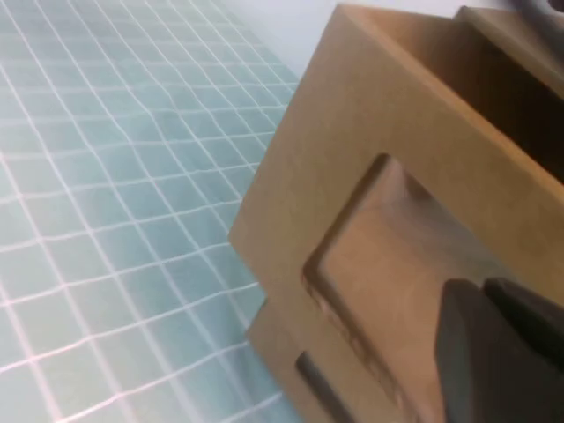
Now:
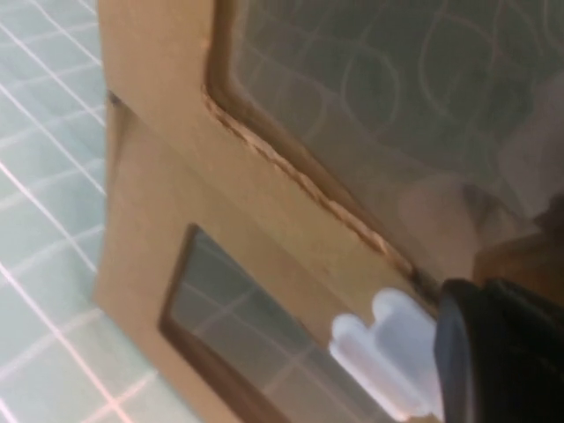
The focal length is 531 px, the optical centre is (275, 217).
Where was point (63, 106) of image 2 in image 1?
[224, 194]
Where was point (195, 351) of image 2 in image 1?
[315, 385]
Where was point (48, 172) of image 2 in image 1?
[214, 240]
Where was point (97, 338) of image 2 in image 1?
[242, 364]
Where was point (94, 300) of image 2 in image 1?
[244, 337]
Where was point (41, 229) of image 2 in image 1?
[209, 280]
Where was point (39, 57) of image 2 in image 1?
[209, 154]
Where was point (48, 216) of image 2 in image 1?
[214, 272]
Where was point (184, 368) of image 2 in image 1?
[306, 396]
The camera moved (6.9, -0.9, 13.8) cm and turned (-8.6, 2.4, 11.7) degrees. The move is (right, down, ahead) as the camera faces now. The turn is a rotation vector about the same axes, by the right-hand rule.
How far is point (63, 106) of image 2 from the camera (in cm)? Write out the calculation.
In image 1: (224, 194)
Lens distortion: small
Without the rotation = (224, 194) rotated by (8.6, -2.4, -11.7) degrees = (189, 127)
Shift in x = 189 - 63 = 126 px
Pixels from centre = 189 - 275 = -86 px
Depth = (focal length × move right - pixels from centre × move ahead) / shift = (531 × 6.9 - (-86) × 13.8) / 126 = (3663.9 - (-1186.8)) / 126 = 4850.7 / 126 = 38.5 cm
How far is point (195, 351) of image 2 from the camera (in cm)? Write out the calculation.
In image 1: (315, 385)
Lens distortion: small
Without the rotation = (315, 385) rotated by (8.6, -2.4, -11.7) degrees = (316, 292)
Shift in x = 316 - 195 = 121 px
Pixels from centre = 316 - 275 = 41 px
Depth = (focal length × move right - pixels from centre × move ahead) / shift = (531 × 6.9 - 41 × 13.8) / 121 = (3663.9 - 565.8) / 121 = 3098.1 / 121 = 25.6 cm
